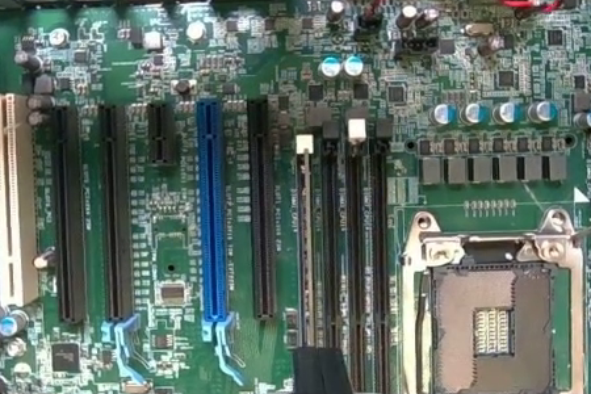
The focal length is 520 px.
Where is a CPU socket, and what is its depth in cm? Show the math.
Pixel: (498, 323)
Opposite edges: (399, 323), (584, 319)
Apparent size = sqrt((584 - 399)^2 + (323 - 319)^2) = 185 px
Actual size: about 7.8 cm
Distance from the camera = focal length * actual size / apparent size = 520 * 7.8 / 185 = 21.9 cm
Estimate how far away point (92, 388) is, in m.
0.222
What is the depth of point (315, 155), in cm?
21.6
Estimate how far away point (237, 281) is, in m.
0.220
